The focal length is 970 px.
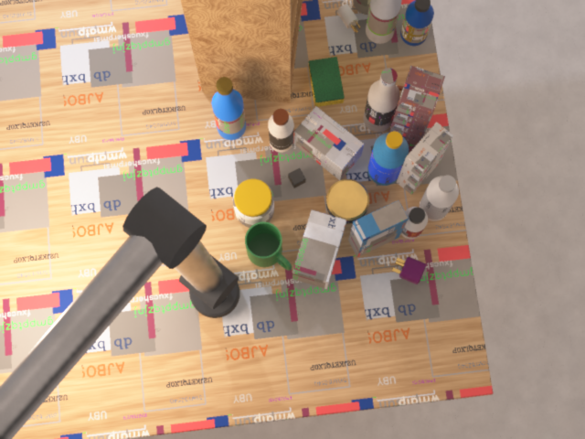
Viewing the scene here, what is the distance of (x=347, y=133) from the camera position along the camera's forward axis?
1.905 metres

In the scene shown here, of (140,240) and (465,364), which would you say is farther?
(465,364)

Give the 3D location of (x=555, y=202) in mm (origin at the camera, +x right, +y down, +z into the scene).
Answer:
(730, -47, 2701)

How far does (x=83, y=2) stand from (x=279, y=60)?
52.0 cm

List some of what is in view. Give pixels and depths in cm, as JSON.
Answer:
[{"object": "charger", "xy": [348, 16], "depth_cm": 201.7}, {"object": "bottle", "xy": [281, 131], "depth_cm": 186.7}]

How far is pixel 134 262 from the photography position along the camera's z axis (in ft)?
4.049

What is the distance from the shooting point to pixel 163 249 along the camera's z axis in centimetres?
122.8

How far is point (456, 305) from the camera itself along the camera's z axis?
1907 mm

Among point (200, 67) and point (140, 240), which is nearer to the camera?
point (140, 240)

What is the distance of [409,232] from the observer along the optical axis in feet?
6.205

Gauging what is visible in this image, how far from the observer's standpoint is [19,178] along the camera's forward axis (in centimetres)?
196.4

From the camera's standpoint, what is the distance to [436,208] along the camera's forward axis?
1.855 meters

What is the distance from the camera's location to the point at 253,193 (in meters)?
1.853

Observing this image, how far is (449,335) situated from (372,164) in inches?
14.36

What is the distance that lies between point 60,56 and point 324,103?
558mm

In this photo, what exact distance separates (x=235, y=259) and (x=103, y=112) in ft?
1.353

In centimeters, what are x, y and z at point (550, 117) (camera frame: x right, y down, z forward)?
(73.3, -28.9, 276.0)

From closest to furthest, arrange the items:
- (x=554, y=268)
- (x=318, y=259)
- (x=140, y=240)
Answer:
1. (x=140, y=240)
2. (x=318, y=259)
3. (x=554, y=268)
